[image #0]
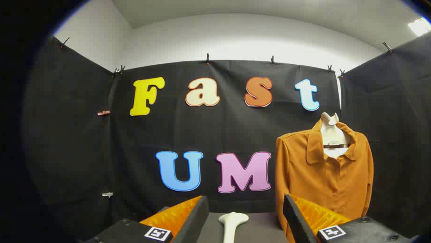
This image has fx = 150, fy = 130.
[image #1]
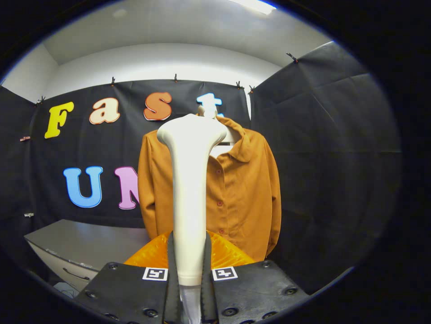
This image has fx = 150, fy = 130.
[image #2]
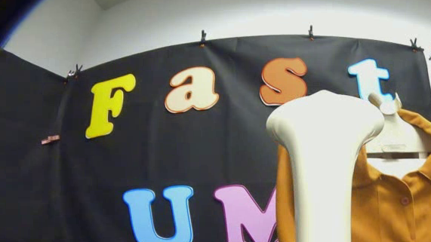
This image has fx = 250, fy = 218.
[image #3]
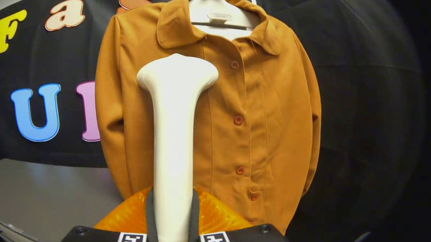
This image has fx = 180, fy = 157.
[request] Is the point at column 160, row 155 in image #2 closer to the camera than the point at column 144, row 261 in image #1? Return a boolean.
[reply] False
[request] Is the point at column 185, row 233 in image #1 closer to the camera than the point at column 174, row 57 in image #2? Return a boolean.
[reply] True
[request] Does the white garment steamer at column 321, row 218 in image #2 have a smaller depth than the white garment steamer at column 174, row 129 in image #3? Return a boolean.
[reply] True
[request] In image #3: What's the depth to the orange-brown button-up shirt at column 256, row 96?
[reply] 291mm.
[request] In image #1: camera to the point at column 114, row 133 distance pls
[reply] 773mm.
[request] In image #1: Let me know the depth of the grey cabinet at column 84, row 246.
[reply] 243mm.
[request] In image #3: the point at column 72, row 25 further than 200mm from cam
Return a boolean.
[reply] True
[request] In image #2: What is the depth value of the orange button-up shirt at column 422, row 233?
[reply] 255mm.
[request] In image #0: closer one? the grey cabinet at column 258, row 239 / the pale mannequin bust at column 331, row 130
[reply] The grey cabinet.
